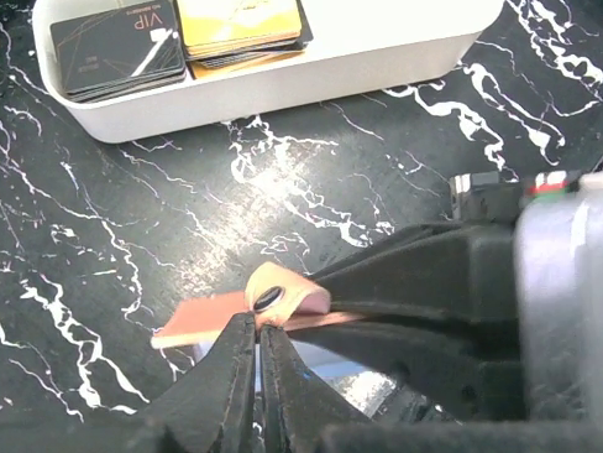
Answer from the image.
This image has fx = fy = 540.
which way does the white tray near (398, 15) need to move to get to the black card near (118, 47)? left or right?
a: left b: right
a
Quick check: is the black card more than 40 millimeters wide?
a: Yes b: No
a
